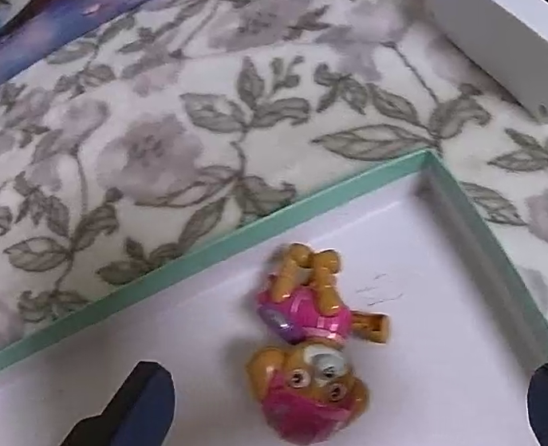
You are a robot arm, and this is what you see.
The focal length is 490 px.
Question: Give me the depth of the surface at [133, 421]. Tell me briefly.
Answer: Roughly 9.0 centimeters.

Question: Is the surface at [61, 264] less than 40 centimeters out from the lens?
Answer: Yes.

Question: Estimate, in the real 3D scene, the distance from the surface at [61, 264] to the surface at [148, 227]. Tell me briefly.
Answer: That's roughly 6.3 centimeters.

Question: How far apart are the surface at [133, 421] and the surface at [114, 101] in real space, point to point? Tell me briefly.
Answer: That's roughly 27.9 centimeters.

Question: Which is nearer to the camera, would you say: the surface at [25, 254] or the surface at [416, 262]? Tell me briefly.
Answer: the surface at [416, 262]

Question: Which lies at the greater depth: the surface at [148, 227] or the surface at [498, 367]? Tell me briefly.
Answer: The surface at [148, 227], it's more distant.

